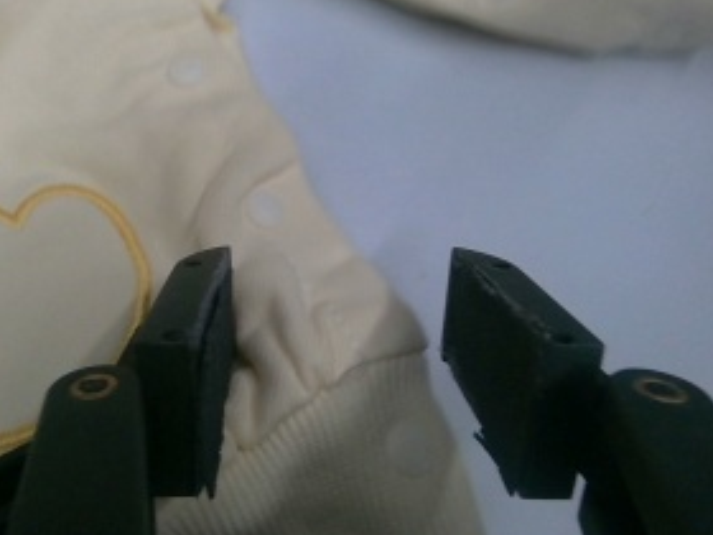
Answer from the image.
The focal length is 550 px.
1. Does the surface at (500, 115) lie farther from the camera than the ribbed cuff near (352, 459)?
yes
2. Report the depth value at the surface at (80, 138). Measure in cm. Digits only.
12.4
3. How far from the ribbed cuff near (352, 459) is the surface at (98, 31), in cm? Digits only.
12.1
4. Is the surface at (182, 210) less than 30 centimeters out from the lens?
yes
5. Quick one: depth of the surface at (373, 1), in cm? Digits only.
17.7
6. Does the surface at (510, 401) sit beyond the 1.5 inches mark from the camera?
yes
